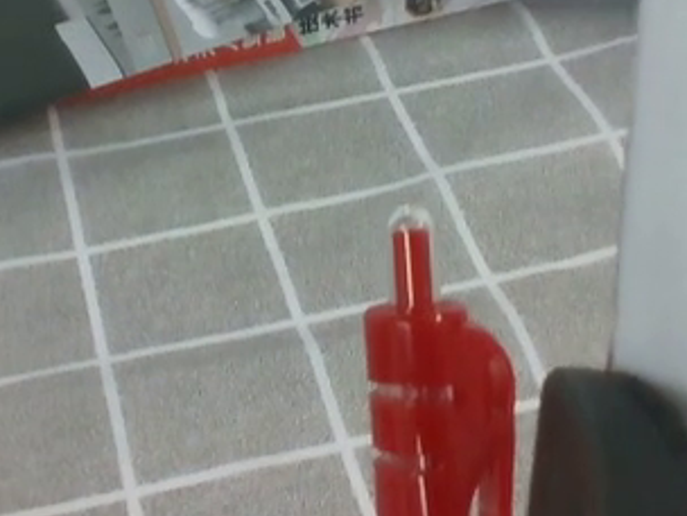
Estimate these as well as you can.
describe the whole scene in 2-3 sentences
A glossy red plastic piece with a narrow tip and a loop on one side points up from the bottom of the view. Behind it is a grey surface crossed by white grid lines, with some printed packaging or paper along the top edge. A blurry pale shape and a dark part fill the right side.
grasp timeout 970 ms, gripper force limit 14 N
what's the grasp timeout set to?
970 ms
What's the camera depth reading for the spot @ (441, 485), in mm?
By my estimate, the spot @ (441, 485) is 149 mm from the camera.
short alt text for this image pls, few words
Red plastic tool over a grey checked surface
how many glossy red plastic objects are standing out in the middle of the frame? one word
One
